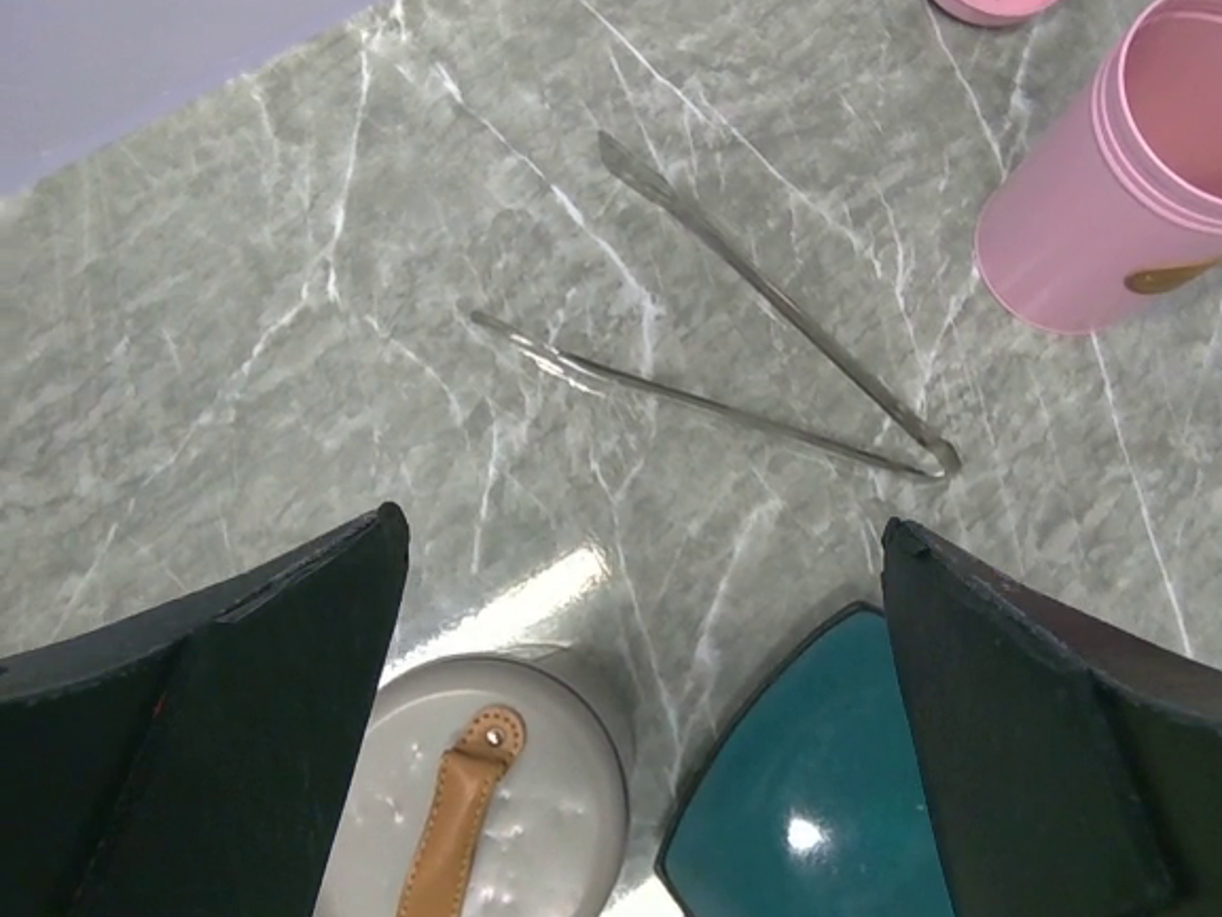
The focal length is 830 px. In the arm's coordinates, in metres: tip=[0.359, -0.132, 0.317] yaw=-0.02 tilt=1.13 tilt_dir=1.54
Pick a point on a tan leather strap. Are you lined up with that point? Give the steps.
Tan leather strap: at (492, 742)
Going straight down, the gripper lands at: (654, 609)
Offset right in the picture ≈ -0.051 m
Offset up in the picture ≈ -0.051 m
Picture right, in the arm's axes = (cos(yaw), sin(yaw)) = (cos(-0.02), sin(-0.02)) = (1.000, -0.020)
Picture up, in the arm's axes = (-sin(yaw), cos(yaw)) = (0.020, 1.000)
Move = offset right × picture right + offset up × picture up = -0.051 × (1.000, -0.020) + (-0.051) × (0.020, 1.000) = (-0.052, -0.050) m
Target = tip + move = (0.359, -0.132) + (-0.052, -0.050) = (0.307, -0.182) m
Distance to move = √((-0.052)² + (-0.050)²) = 0.072 m
Lined up (within 0.02 m)? 0.072 ≥ 0.02, so no
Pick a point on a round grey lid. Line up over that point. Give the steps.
Round grey lid: at (553, 843)
Going straight down, the gripper lands at: (654, 609)
Offset right in the picture ≈ -0.030 m
Offset up in the picture ≈ -0.083 m
Picture right, in the arm's axes = (cos(yaw), sin(yaw)) = (cos(-0.02), sin(-0.02)) = (1.000, -0.020)
Picture up, in the arm's axes = (-sin(yaw), cos(yaw)) = (0.020, 1.000)
Move = offset right × picture right + offset up × picture up = -0.030 × (1.000, -0.020) + (-0.083) × (0.020, 1.000) = (-0.032, -0.082) m
Target = tip + move = (0.359, -0.132) + (-0.032, -0.082) = (0.327, -0.214) m
Distance to move = √((-0.032)² + (-0.082)²) = 0.088 m
Lined up already (within 0.02 m)? 0.088 ≥ 0.02, so no
